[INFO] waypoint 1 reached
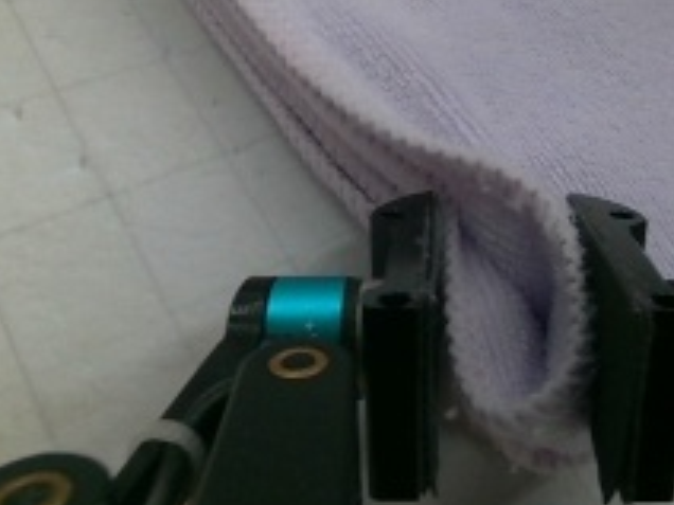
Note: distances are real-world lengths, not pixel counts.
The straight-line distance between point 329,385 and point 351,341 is 1.1 centimeters.
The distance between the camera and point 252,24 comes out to 10.7 centimeters.
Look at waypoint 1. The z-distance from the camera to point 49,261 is 11.0 centimeters.
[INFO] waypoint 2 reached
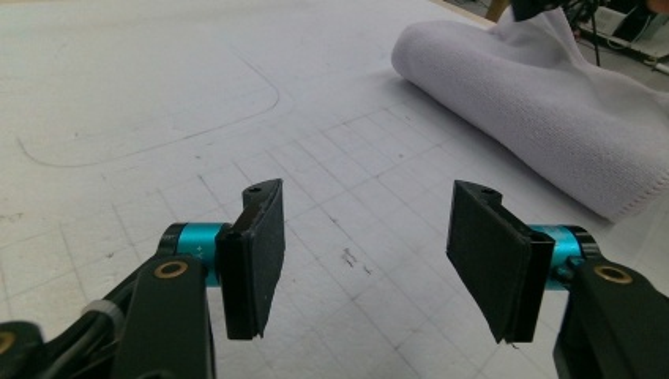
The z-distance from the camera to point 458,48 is 23.3 centimeters.
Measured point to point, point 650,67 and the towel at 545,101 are 313.5 centimeters apart.
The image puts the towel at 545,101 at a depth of 20.2 centimeters.
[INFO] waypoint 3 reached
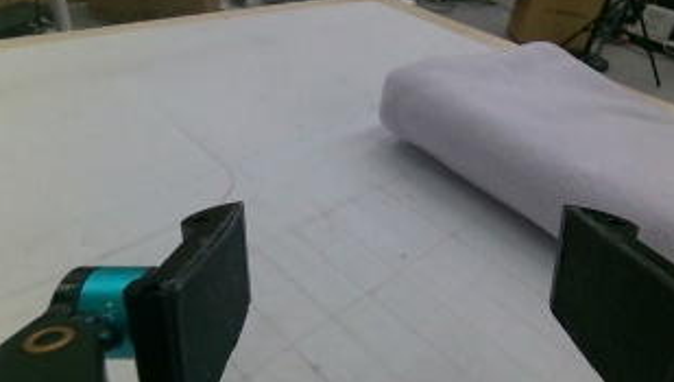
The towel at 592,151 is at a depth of 22.7 centimeters.
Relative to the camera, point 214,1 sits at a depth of 223.4 centimeters.
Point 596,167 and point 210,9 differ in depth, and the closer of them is point 596,167.
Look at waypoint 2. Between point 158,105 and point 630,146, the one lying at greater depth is point 158,105.
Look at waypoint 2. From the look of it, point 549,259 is 7.0 centimeters from the camera.
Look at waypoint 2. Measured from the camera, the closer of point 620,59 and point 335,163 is point 335,163.
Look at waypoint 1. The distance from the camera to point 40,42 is 13.0 centimeters.
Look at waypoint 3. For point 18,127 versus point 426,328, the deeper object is point 18,127.
